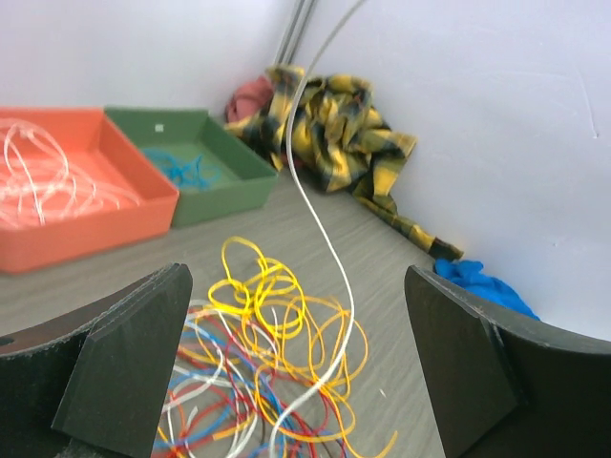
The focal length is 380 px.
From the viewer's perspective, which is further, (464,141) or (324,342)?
(464,141)

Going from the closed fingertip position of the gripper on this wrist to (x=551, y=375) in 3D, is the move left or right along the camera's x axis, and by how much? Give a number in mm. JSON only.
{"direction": "right", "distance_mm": 46}

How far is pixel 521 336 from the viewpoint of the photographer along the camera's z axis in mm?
77

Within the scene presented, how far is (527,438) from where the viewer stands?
7.3 centimetres

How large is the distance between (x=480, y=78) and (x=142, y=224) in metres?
0.59

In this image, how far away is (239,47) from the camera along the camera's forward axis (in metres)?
0.74

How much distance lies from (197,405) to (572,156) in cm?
64.5

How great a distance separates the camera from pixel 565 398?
6.1 centimetres

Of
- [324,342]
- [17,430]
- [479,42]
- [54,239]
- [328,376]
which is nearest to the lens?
[17,430]

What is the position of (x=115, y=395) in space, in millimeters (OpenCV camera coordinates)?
(-47, 40, 90)

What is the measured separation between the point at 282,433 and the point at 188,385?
9.2 cm

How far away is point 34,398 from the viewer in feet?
0.21

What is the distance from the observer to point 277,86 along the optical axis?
2.168ft

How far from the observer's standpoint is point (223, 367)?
35.0 centimetres

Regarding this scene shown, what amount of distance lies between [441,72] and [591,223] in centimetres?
35.9

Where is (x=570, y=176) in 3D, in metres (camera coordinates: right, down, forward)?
(0.428, -0.088, 0.601)

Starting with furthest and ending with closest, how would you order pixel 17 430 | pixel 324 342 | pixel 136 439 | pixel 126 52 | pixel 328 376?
pixel 126 52 > pixel 324 342 > pixel 328 376 > pixel 136 439 > pixel 17 430

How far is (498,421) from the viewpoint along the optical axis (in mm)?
81

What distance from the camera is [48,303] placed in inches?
13.23

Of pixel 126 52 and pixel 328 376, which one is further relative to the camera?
pixel 126 52

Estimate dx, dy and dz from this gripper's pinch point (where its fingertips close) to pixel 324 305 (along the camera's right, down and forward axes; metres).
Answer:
(0.026, 0.078, 0.335)

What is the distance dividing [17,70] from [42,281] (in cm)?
32.9

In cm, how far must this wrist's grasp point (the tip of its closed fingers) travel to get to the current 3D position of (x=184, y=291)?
4.4

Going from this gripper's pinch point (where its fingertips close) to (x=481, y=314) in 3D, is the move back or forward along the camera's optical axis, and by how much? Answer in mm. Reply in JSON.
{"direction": "back", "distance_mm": 56}

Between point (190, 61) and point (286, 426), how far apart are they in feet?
2.07

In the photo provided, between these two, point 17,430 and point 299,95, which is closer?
point 17,430

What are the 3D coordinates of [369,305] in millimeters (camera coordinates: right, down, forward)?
(88, 104, 523)
